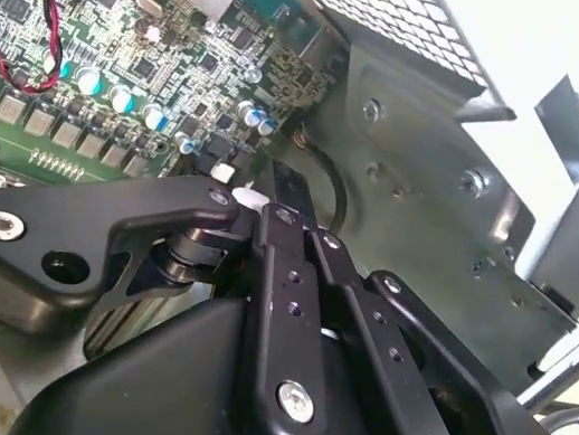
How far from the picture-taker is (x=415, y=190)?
0.168 meters

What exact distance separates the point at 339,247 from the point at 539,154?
6.0 centimetres

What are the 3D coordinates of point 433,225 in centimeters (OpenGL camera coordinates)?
(5.1, -0.3, -16.0)

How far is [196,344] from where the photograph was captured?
0.073 m

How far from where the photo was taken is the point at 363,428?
0.074 metres

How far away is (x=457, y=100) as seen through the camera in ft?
0.387

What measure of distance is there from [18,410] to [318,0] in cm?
14.1

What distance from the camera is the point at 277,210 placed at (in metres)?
0.121

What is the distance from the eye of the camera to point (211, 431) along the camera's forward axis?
62mm

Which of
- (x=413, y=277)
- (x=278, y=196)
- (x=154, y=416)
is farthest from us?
(x=413, y=277)

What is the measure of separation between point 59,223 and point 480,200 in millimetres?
99

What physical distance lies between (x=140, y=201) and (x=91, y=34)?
0.095m

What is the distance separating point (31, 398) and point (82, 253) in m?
0.022

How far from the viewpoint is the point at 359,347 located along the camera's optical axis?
0.086 meters

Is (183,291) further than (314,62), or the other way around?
(314,62)

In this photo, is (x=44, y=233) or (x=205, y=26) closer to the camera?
(x=44, y=233)

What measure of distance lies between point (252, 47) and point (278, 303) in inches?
5.28

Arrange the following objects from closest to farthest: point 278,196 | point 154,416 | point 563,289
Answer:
point 154,416
point 563,289
point 278,196

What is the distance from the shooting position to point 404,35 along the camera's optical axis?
111 mm

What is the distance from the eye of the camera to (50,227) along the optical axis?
0.071 m

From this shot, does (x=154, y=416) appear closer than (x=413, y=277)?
Yes

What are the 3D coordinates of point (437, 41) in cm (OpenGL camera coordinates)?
(3.2, 3.8, -9.7)

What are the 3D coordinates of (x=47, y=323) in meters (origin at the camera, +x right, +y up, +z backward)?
(-0.036, -0.016, -0.064)
